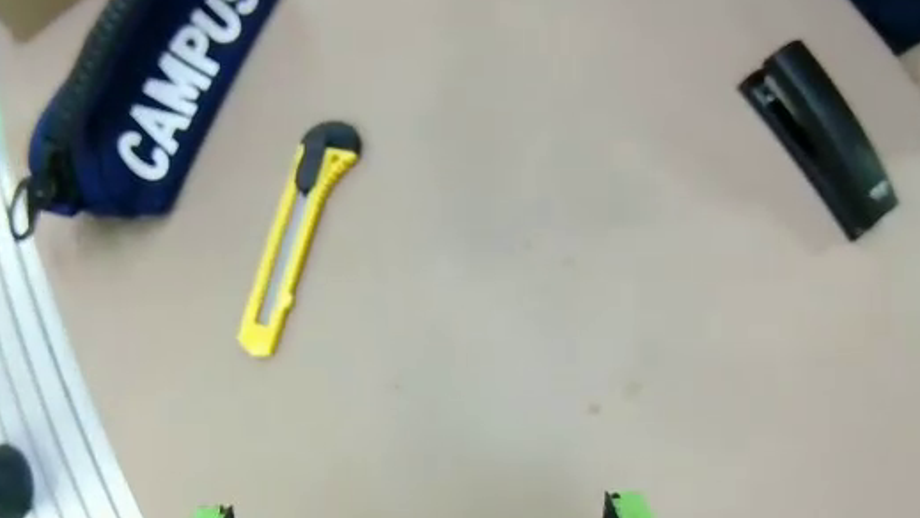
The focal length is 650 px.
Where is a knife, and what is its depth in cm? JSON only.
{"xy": [288, 245], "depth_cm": 37.3}
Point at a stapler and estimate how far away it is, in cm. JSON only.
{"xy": [818, 139], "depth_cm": 29.3}
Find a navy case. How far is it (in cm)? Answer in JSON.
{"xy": [149, 82], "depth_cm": 35.8}
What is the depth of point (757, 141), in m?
0.332
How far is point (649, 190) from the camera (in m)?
0.341
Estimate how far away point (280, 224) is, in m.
0.371
